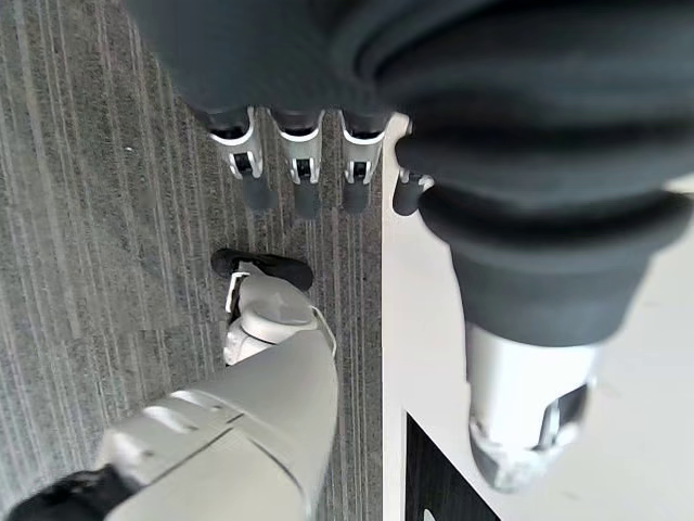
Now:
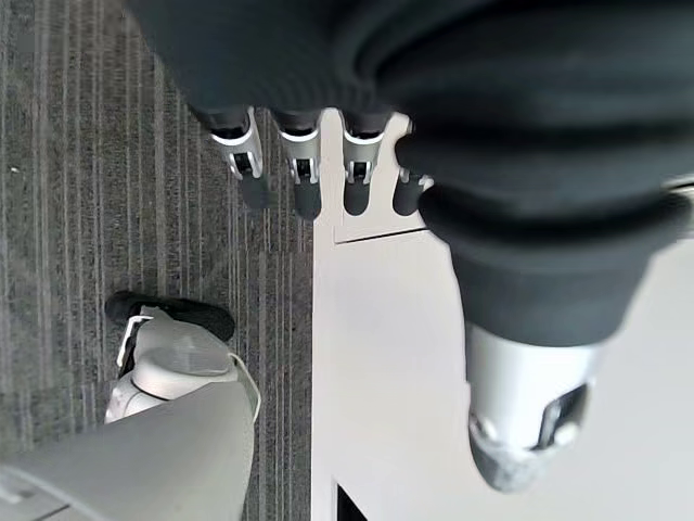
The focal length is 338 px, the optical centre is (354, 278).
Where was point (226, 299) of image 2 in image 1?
[304, 252]
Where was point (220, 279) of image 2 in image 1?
[299, 235]
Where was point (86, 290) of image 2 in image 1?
[195, 248]
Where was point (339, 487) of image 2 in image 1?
[408, 415]
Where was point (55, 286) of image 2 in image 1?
[172, 245]
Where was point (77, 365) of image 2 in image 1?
[194, 309]
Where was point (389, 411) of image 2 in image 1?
[454, 355]
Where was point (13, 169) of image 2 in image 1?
[128, 149]
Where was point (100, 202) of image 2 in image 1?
[197, 172]
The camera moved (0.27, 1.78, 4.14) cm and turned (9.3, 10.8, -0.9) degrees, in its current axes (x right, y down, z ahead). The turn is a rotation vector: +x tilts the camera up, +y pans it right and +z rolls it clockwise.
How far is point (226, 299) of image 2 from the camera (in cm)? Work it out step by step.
Same point in image 1: (304, 252)
Lens distortion: small
Corrected for the turn = (304, 252) rotated by (-9.3, -10.8, 0.9) degrees = (236, 306)
Shift in x = 236 − 226 = 10 px
Pixels from centre = 236 − 354 = -118 px
Depth = (focal length × move right − pixels from centre × move ahead) ÷ shift = (338 × 0.27 − (-118) × 4.14) ÷ 10 = (91.26 − (-488.52)) ÷ 10 = 579.78 ÷ 10 = 58.0 cm
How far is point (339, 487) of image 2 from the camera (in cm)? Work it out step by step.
Same point in image 1: (408, 415)
Lens distortion: small
Corrected for the turn = (408, 415) rotated by (-9.3, -10.8, 0.9) degrees = (343, 482)
Shift in y = 482 − 487 = -5 px, too small to triangulate
Estimated depth ≈ 55.6 cm
